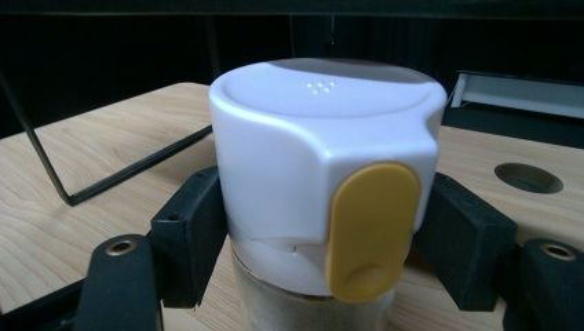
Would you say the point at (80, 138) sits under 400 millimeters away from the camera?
Yes
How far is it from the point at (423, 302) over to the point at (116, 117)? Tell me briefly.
It's about 336 millimeters.
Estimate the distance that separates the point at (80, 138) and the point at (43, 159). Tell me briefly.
About 89 millimeters.
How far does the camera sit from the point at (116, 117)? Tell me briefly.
About 326 millimeters.
